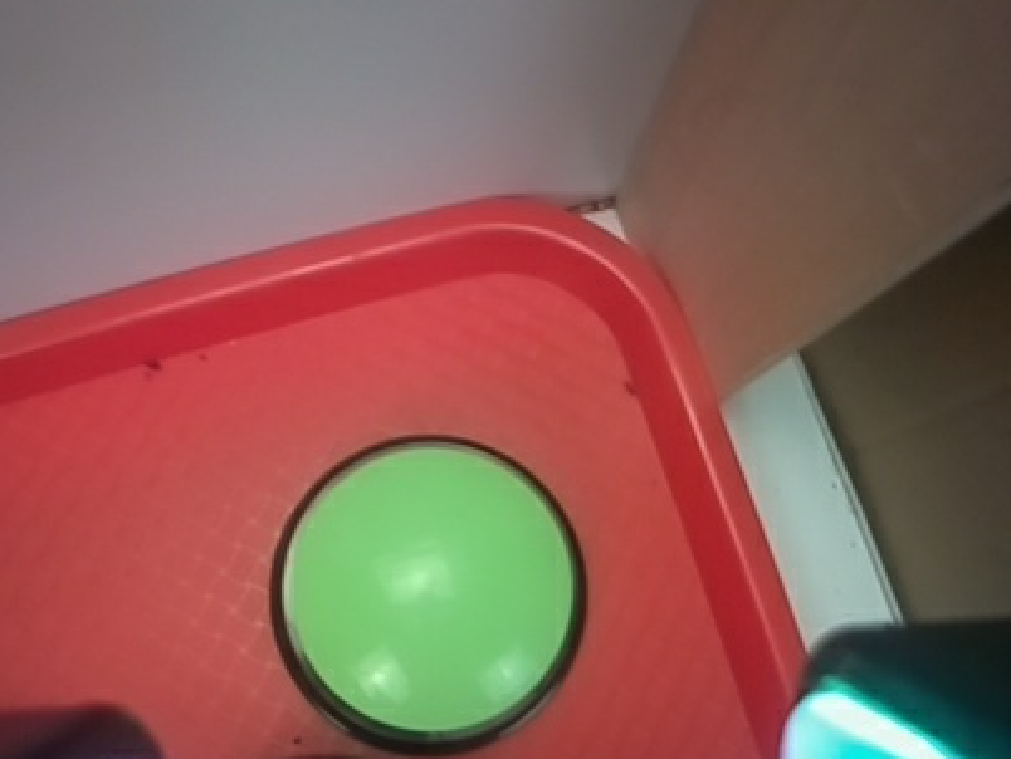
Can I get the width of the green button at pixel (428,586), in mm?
Roughly 76 mm.
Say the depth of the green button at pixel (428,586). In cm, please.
It's 20.7 cm away.
